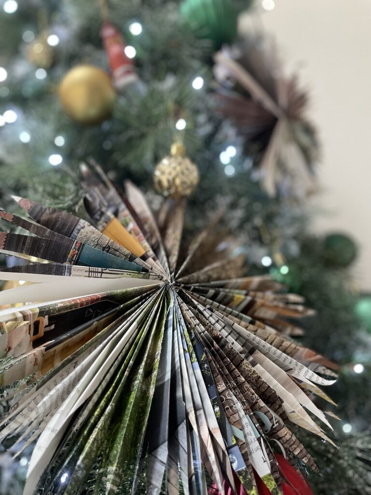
How far is it from the large green bauble at pixel 339,250 over to the point at 260,392? Roughly is fine. Write numbers in words.
Three hundred sixty-one millimetres.
Tell which is farther away: the large green bauble at pixel 339,250 or the red ornament at pixel 118,57.
The large green bauble.
How far back from the lens is the gold glitter bauble at pixel 87,94? Roughly is fine. Write numbers in words.
Five hundred eight millimetres.
What depth would a depth sensor at the camera report for the point at 260,392? Roughly is fine. Write numbers in words.
Three hundred thirty-one millimetres.
What depth does the camera see the point at 329,84 at? Roughly is fine. Write numbers in words.
Seven hundred thirty-four millimetres.
What depth does the camera see the point at 232,368 at? Roughly is fine. Write numbers in words.
Three hundred thirty-one millimetres.
